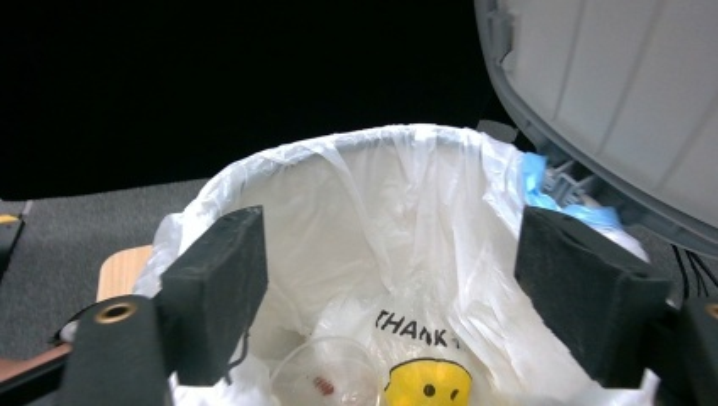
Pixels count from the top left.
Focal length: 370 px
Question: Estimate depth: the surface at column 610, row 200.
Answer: The surface at column 610, row 200 sits about 19.4 cm away.

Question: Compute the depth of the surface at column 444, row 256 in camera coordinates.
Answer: Estimated at 29.2 cm.

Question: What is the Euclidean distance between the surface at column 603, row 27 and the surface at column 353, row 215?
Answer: About 18.3 cm, straight-line.

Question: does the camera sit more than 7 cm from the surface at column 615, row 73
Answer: yes

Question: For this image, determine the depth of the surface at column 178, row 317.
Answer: The depth is 6.5 cm.

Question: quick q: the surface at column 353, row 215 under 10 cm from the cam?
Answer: no

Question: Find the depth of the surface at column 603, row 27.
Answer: Close to 15.9 cm.

